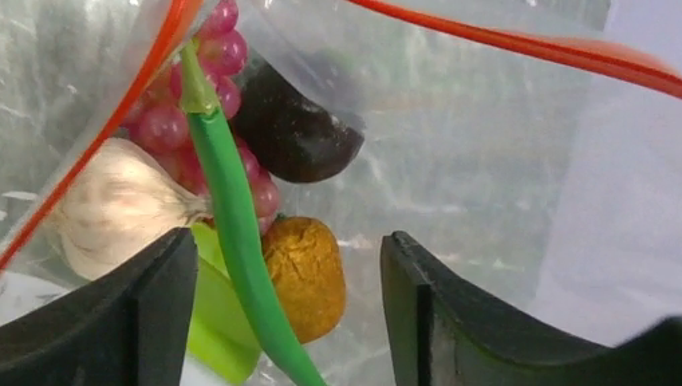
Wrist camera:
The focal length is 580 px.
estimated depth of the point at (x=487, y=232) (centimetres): 50.7
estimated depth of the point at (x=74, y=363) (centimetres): 7.2
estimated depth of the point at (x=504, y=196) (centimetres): 51.5
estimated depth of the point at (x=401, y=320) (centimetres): 11.3
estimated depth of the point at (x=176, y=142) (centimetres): 21.2
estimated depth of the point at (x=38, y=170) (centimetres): 23.3
